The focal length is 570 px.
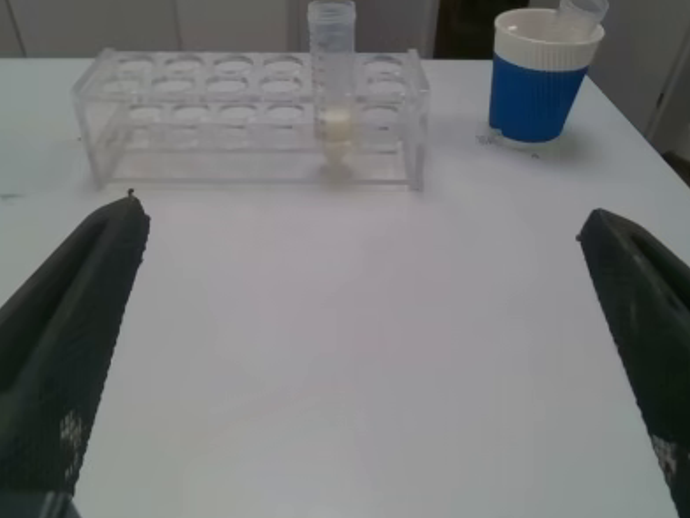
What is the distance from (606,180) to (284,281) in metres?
0.259

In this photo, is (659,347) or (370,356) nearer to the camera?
(659,347)

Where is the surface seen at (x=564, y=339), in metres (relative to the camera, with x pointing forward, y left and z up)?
(0.313, -0.117, -0.043)

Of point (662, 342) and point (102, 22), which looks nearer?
point (662, 342)

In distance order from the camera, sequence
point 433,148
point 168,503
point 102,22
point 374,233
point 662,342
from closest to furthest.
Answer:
point 662,342
point 168,503
point 374,233
point 433,148
point 102,22

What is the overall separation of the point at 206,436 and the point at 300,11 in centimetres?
97.0

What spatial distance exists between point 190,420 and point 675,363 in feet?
0.725

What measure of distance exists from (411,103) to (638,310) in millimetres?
305

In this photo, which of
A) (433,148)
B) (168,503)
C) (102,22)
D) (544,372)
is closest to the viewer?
(168,503)

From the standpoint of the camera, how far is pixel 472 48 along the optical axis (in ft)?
8.048

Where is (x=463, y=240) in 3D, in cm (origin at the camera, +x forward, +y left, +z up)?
(37.4, -7.6, 1.2)

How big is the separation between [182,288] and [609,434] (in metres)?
0.235

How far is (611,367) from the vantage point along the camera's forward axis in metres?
0.300

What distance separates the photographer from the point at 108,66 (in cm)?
40.5

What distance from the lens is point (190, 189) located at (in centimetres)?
40.7

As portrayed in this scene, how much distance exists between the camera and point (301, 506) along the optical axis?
0.238 metres

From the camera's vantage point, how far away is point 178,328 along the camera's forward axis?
0.308m

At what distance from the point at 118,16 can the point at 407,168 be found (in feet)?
3.839

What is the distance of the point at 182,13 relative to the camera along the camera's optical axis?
1285 mm

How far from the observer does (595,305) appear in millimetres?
333

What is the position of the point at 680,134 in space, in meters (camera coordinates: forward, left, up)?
(1.726, -0.990, 0.368)

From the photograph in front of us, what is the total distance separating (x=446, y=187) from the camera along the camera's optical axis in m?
0.420
